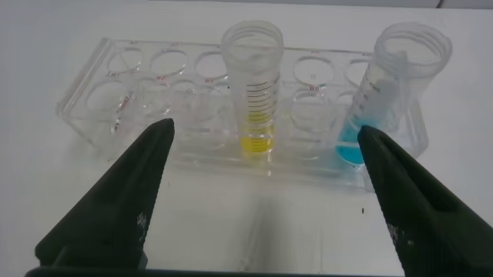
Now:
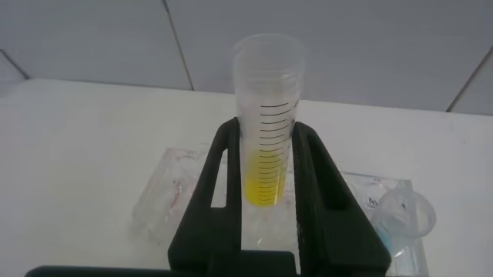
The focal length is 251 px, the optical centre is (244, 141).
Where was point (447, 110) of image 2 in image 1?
[437, 6]
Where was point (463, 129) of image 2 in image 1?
[454, 25]
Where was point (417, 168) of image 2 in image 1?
hidden
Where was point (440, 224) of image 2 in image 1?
[428, 118]
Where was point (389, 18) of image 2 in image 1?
out of view
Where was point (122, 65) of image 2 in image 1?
out of view
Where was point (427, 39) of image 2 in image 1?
out of view
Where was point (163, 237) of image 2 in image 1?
[114, 154]
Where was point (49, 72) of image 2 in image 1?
out of view
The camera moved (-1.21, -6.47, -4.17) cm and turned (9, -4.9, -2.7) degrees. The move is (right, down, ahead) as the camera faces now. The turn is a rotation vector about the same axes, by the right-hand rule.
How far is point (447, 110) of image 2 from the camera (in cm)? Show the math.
In image 1: (437, 6)
Lens distortion: small
Corrected for the turn = (437, 6) rotated by (-9, 4.9, 2.7) degrees = (464, 55)
Parallax in y = 55 - 110 = -55 px
Pixels from centre = 55 - 141 = -86 px
Depth = (focal length * move down - pixels from centre * move ahead) / parallax = (251 * (-6.47) - (-86) * (-4.17)) / (-55) = (-1623.97 - 358.62) / (-55) = -1982.59 / (-55) = 36.0 cm
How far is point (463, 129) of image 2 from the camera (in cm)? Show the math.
In image 1: (454, 25)
Lens distortion: small
Corrected for the turn = (454, 25) rotated by (-9, 4.9, 2.7) degrees = (484, 73)
Parallax in y = 73 - 129 = -56 px
Pixels from centre = 73 - 141 = -68 px
Depth = (focal length * move down - pixels from centre * move ahead) / parallax = (251 * (-6.47) - (-68) * (-4.17)) / (-56) = (-1623.97 - 283.56) / (-56) = -1907.53 / (-56) = 34.1 cm
